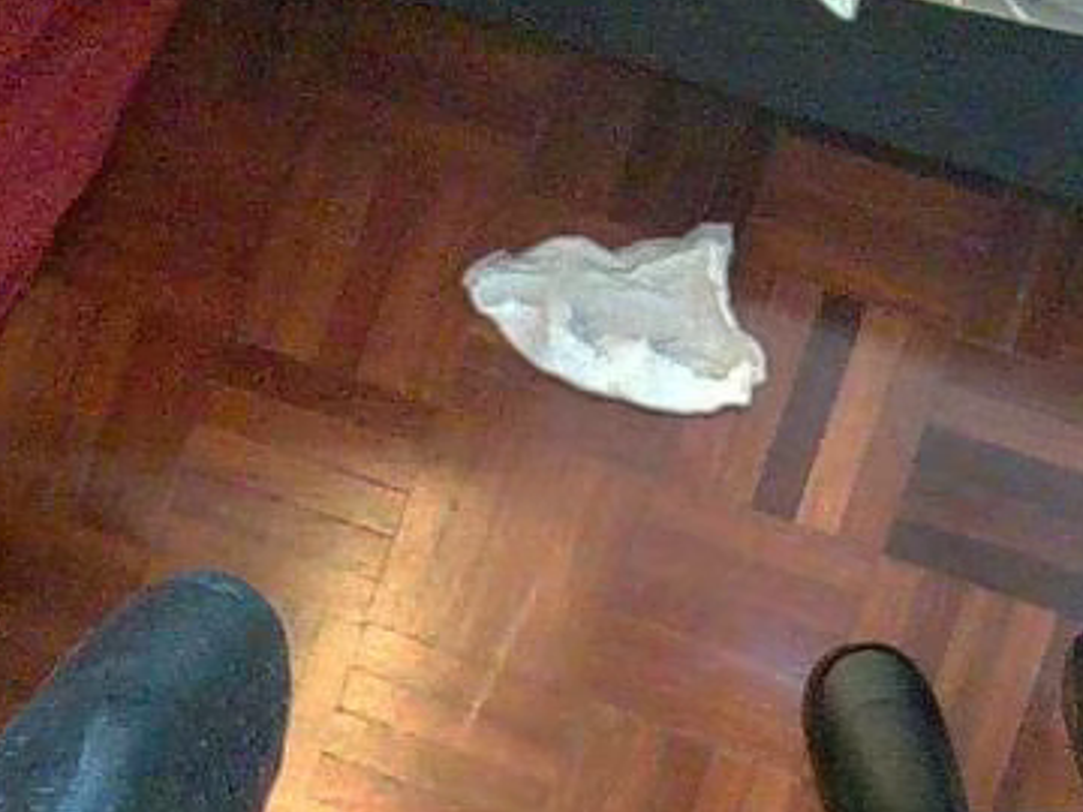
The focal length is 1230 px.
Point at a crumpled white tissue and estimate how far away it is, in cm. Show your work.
Pixel: (627, 320)
Edge pixels: (499, 336), (736, 316)
Span in pixels = √((736 - 499)² + (336 - 316)²) = 238 px
True span ≈ 13.1 cm
Depth = focal length × true span / span in pixels = 1230 × 13.1 / 238 = 67.7 cm
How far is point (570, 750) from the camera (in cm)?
68.5
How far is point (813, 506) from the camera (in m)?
0.677
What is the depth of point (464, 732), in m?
0.689
